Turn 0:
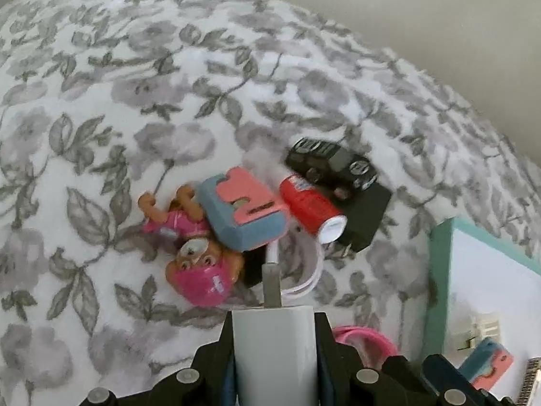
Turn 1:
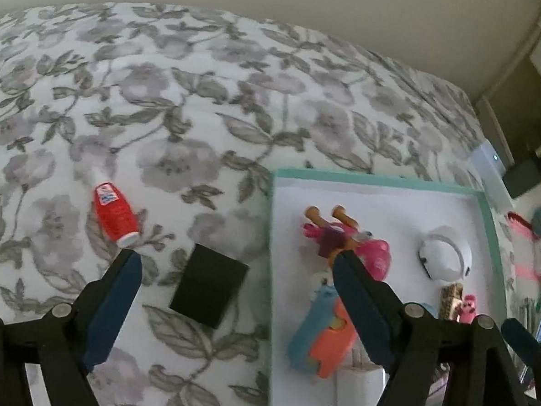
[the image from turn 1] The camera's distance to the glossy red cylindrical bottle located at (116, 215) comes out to 20.5cm.
